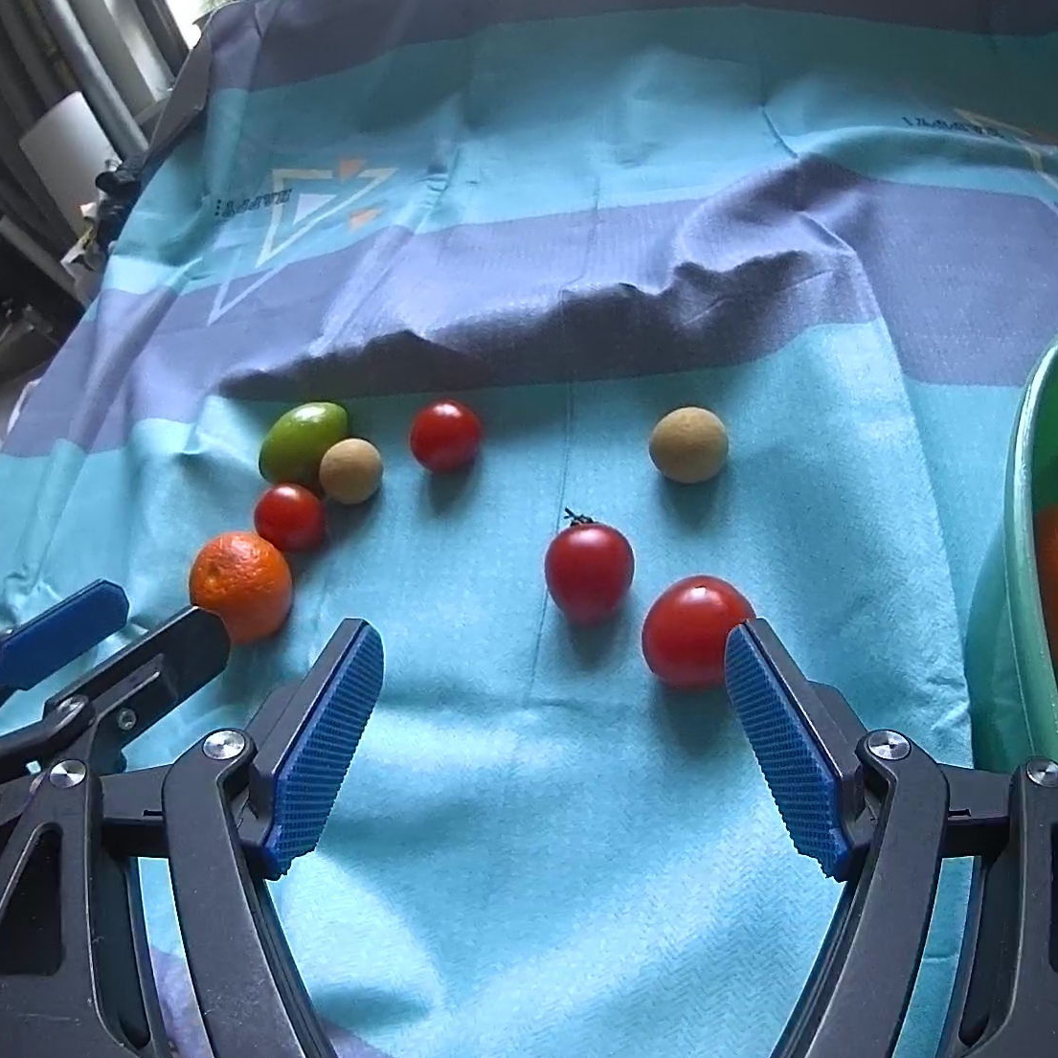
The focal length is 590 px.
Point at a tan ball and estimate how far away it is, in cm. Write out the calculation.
Location: (687, 443)
Edges: (649, 444), (728, 444)
Size in pixels = 728 - 649 = 79 px
Physical size ≈ 2.7 cm
Depth = focal length × physical size / size in pixels = 590 × 2.7 / 79 = 20.2 cm
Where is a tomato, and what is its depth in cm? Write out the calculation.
Location: (692, 617)
Edges: (668, 683), (717, 578)
Size in pixels = √((717 - 668)² + (683 - 578)²) = 116 px
Physical size ≈ 3.1 cm
Depth = focal length × physical size / size in pixels = 590 × 3.1 / 116 = 15.8 cm
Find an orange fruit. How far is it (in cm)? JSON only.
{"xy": [240, 577], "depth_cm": 18.7}
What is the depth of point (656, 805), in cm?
14.2
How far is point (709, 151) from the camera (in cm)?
33.9
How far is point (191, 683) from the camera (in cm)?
11.6
